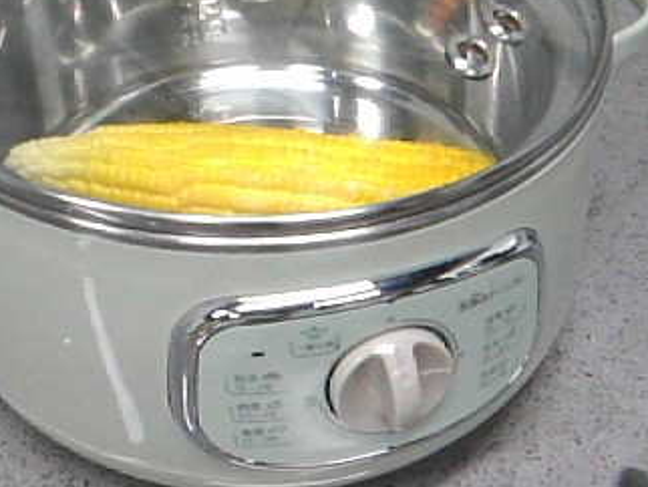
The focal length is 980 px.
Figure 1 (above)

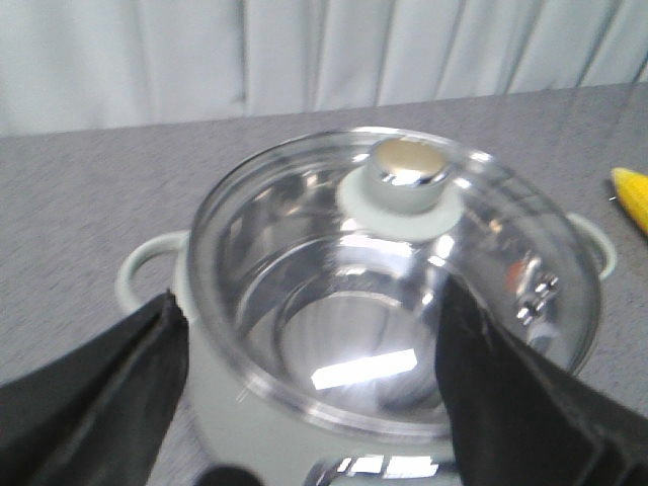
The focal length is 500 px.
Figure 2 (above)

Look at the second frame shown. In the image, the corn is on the right.
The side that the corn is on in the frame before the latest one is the left.
